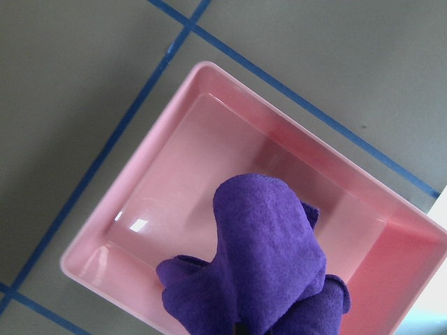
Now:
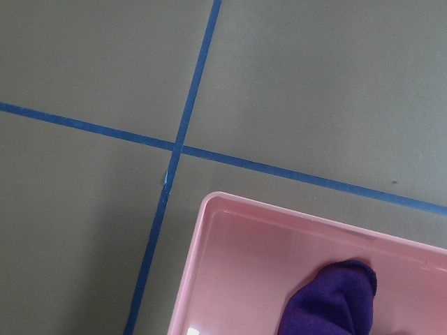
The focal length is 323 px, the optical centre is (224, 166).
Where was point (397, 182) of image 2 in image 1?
[365, 127]
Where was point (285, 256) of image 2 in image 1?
[247, 152]
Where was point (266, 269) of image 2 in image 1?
[228, 156]
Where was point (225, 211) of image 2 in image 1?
[212, 96]
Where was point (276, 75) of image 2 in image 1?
out of view
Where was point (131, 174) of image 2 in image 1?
[140, 32]
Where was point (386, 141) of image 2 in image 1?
[373, 89]
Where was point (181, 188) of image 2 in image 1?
[180, 62]
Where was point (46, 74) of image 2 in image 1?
out of view
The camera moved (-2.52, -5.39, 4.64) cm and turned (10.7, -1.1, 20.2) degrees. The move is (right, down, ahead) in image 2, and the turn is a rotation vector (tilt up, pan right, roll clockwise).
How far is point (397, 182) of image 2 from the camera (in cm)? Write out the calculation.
Same point in image 1: (365, 127)
Lens distortion: small
Without the rotation = (365, 127) rotated by (-10.7, 1.1, -20.2) degrees = (358, 139)
Parallax in y = 139 - 182 = -43 px
Pixels from centre = 139 - 166 = -27 px
Depth = (focal length × move down - pixels from centre × move ahead) / parallax = (323 × (-5.39) - (-27) × 4.64) / (-43) = (-1740.97 - (-125.28)) / (-43) = -1615.69 / (-43) = 37.6 cm
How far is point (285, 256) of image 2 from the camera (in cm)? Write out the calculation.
Same point in image 1: (247, 152)
Lens distortion: small
Without the rotation = (247, 152) rotated by (-10.7, 1.1, -20.2) degrees = (258, 203)
Parallax in y = 203 - 256 = -53 px
Pixels from centre = 203 - 166 = 37 px
Depth = (focal length × move down - pixels from centre × move ahead) / parallax = (323 × (-5.39) - 37 × 4.64) / (-53) = (-1740.97 - 171.68) / (-53) = -1912.65 / (-53) = 36.1 cm
